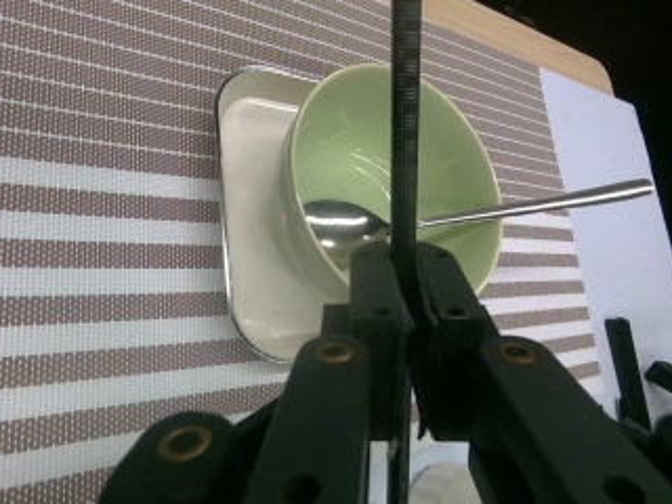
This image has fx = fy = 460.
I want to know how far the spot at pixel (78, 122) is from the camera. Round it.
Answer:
0.20 metres.
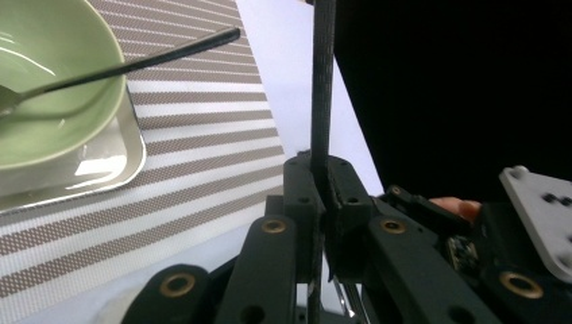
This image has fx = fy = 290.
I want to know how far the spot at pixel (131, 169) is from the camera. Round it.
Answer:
0.22 metres.
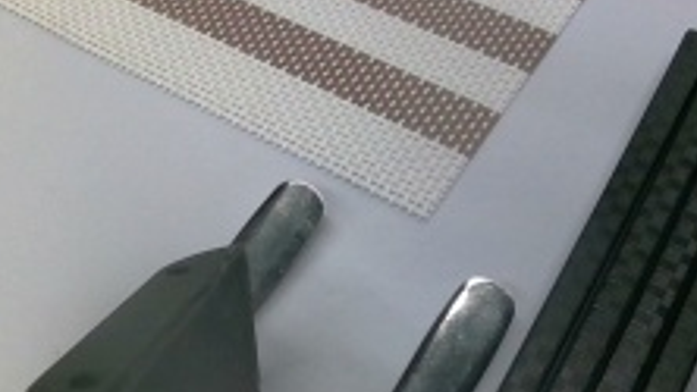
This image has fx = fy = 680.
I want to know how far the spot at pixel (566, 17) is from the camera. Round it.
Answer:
0.13 metres.
